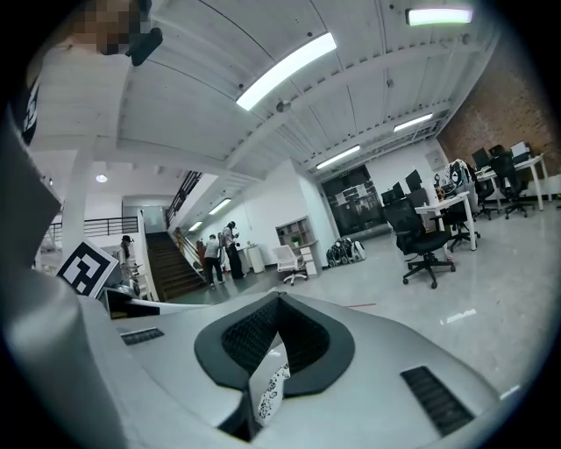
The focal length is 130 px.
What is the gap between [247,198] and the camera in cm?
378.8

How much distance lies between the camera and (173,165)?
1.732 metres

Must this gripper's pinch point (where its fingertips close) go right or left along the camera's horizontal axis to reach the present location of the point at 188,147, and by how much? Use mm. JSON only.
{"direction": "left", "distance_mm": 1559}

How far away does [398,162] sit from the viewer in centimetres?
316.8

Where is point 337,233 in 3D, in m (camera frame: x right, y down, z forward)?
(1.938, 0.356, 4.334)

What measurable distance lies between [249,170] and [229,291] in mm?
2682

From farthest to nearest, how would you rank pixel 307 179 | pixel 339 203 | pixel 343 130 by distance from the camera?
1. pixel 339 203
2. pixel 307 179
3. pixel 343 130

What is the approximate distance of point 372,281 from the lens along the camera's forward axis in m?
1.505

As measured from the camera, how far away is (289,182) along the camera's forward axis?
306.5 cm

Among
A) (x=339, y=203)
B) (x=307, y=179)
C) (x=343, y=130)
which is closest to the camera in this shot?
(x=343, y=130)

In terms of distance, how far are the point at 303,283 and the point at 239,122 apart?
117.25 inches

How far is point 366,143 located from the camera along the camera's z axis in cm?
307.0

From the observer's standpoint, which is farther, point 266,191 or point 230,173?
point 266,191

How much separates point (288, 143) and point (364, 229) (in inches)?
136.13

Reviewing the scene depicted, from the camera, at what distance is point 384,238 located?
327.4 cm

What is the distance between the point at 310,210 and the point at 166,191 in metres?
6.582

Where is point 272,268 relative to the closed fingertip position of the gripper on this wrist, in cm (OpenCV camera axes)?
(-22.9, 110.0, 314.1)

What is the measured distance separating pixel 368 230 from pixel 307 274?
2743mm

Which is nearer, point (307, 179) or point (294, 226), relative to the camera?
point (294, 226)

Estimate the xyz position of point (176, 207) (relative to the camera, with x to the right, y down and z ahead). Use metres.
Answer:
(-4.356, -0.664, 4.642)

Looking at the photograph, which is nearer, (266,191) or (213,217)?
(266,191)

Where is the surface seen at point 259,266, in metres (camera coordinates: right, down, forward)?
(-0.555, 1.101, 3.284)

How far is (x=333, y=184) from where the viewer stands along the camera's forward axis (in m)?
4.405

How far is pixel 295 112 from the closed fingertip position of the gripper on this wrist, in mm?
2298

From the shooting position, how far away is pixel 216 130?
5.533 ft

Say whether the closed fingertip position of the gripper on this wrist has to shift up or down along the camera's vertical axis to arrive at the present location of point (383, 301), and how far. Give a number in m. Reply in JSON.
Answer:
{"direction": "down", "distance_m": 0.759}

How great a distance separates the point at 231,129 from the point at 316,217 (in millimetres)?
2458
